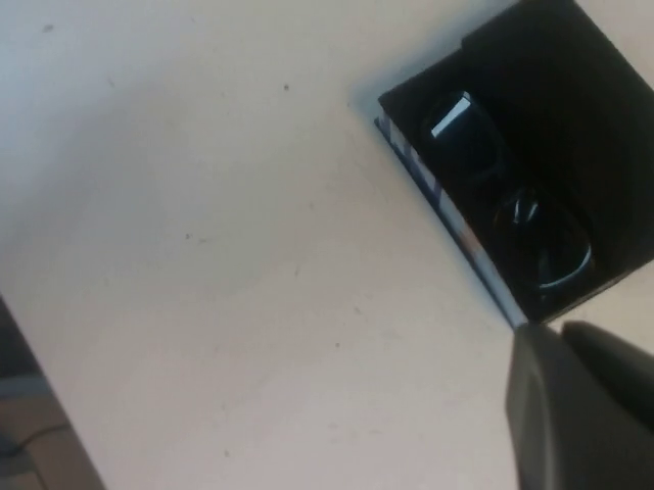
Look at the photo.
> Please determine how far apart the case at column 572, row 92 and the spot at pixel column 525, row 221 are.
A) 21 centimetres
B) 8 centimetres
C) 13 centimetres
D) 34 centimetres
B
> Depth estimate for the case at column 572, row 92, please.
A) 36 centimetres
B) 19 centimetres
A
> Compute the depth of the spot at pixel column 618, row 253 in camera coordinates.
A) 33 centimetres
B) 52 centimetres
A
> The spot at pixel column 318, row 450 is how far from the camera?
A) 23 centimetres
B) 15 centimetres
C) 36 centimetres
C
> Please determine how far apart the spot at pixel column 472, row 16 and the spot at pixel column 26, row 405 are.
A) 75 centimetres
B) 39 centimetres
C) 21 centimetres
B
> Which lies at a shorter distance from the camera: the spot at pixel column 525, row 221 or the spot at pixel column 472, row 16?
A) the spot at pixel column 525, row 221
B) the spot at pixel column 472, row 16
A
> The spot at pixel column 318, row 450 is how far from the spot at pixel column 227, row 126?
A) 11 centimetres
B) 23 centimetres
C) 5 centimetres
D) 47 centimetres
B
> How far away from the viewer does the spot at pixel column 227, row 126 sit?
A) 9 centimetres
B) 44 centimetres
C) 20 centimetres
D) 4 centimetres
B
